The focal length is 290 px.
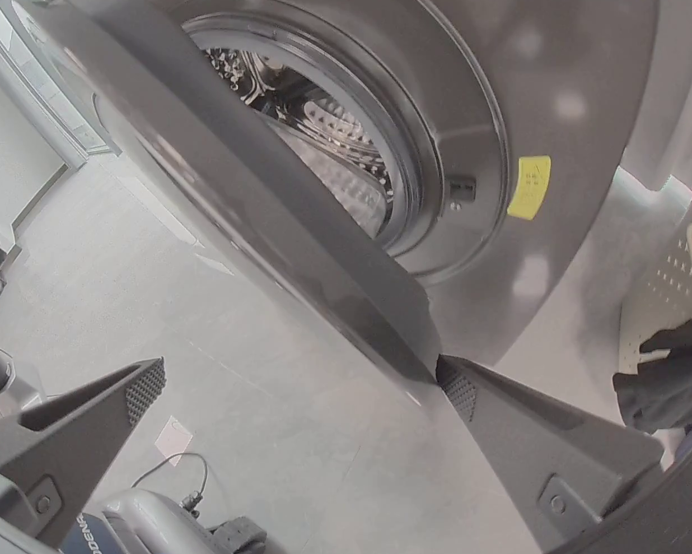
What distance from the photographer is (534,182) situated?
0.544ft

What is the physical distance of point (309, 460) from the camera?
56.2cm

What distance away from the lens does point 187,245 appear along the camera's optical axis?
3.273ft

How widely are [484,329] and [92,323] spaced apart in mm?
1319

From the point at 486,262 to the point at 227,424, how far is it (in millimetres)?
654

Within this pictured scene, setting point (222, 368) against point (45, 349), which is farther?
point (45, 349)

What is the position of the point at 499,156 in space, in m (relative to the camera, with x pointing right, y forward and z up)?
(0.097, 0.163, 0.070)

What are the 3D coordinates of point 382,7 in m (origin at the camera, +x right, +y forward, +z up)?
(0.024, 0.107, 0.130)

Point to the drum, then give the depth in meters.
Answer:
(302, 122), 0.573 meters

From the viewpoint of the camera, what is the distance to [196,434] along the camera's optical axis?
634 millimetres

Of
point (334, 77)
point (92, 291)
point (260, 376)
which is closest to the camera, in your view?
point (334, 77)

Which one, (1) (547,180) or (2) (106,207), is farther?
(2) (106,207)

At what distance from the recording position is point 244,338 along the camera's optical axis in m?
0.74

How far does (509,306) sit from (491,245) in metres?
0.11

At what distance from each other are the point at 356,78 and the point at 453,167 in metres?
0.09

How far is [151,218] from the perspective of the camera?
117.9 centimetres

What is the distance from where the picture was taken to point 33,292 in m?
1.21

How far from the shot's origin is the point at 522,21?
0.291 ft
